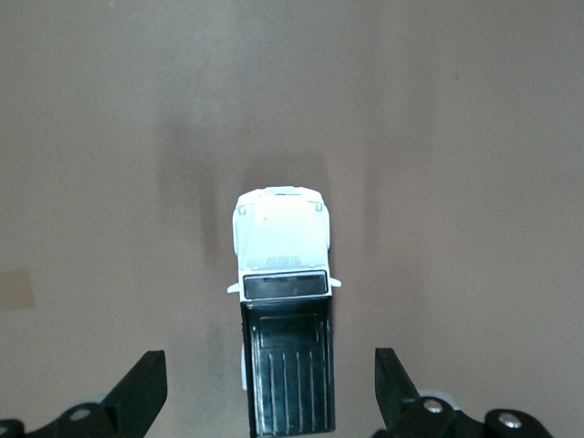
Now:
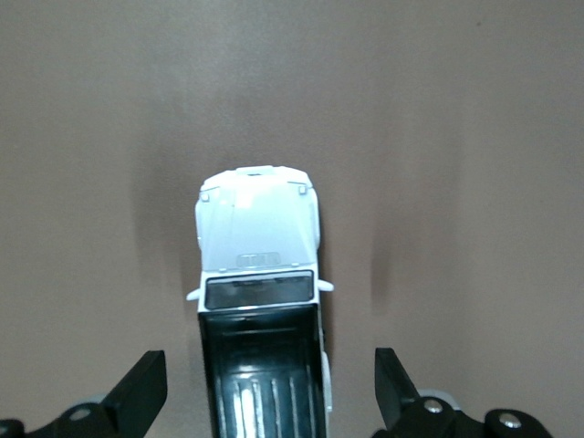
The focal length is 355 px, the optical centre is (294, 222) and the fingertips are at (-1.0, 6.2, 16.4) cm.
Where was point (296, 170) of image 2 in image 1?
[312, 190]
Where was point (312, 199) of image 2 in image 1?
[325, 214]
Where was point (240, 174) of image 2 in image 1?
[269, 193]
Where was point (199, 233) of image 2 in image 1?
[236, 240]
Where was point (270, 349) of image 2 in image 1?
[295, 330]
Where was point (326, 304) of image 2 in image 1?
[333, 295]
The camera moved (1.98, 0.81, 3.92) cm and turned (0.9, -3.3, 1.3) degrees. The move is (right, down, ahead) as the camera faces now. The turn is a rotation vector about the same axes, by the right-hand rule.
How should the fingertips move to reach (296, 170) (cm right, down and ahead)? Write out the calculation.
Same point in image 1: (312, 190)
Lens distortion: small
With the camera's turn undone = (312, 190) rotated by (-0.9, 3.3, -1.3) degrees = (332, 195)
Disparity in x = 332 - 296 = 36 px
Pixels from centre = 332 - 294 = 38 px
Depth = (focal length · move right - pixels from centre · move ahead) / disparity = (355 · 1.98 - 38 · 3.92) / 36 = (702.9 - 148.96) / 36 = 553.94 / 36 = 15.4 cm
Right of the camera = (x - centre x) · depth / focal length = (296 - 294) · 15.4 / 355 = 0.1 cm
Down from the camera = (y - centre y) · depth / focal length = (170 - 222) · 15.4 / 355 = -2.3 cm
From the fingertips = (right, down, depth) - fingertips = (0.1, -2.3, 15.4) - (-1.0, 6.2, 16.4) = (1.1, -8.5, -1.0) cm
Would the fingertips close on that exact spot? no
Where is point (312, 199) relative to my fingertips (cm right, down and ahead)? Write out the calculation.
Same point in image 1: (325, 214)
Lens distortion: small
With the camera's turn undone = (325, 214) rotated by (-0.9, 3.3, -1.3) degrees = (346, 219)
Disparity in x = 346 - 312 = 34 px
Pixels from centre = 346 - 294 = 52 px
Depth = (focal length · move right - pixels from centre · move ahead) / disparity = (355 · 1.98 - 52 · 3.92) / 34 = (702.9 - 203.84) / 34 = 499.06 / 34 = 14.7 cm
Right of the camera = (x - centre x) · depth / focal length = (312 - 294) · 14.7 / 355 = 0.7 cm
Down from the camera = (y - centre y) · depth / focal length = (199 - 222) · 14.7 / 355 = -1.0 cm
From the fingertips = (right, down, depth) - fingertips = (0.7, -1.0, 14.7) - (-1.0, 6.2, 16.4) = (1.7, -7.2, -1.7) cm
Would the fingertips close on that exact spot? no
